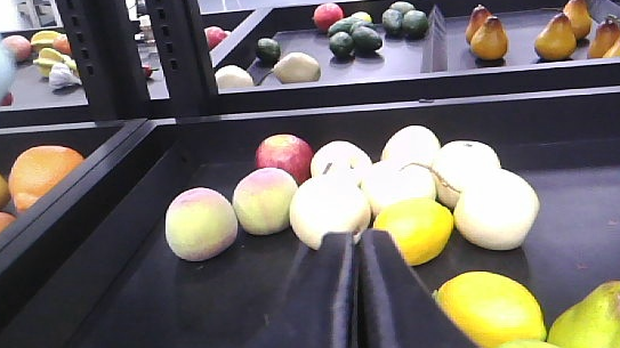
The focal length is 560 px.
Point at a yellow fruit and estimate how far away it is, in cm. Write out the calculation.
Pixel: (419, 224)
Opposite edges: (396, 202), (441, 251)
Size in the image = sqrt((441 - 396)**2 + (251 - 202)**2) = 67 px
Actual size ~ 6.5 cm
Distance = focal length * actual size / size in the image = 560 * 6.5 / 67 = 54.3 cm
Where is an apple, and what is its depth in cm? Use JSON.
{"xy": [284, 152], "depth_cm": 71.0}
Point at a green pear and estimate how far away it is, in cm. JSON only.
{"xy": [610, 321], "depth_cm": 37.8}
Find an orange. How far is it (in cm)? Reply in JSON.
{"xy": [41, 167], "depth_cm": 71.5}
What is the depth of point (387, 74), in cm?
114.7
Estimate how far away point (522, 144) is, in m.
0.794
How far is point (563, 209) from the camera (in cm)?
63.3
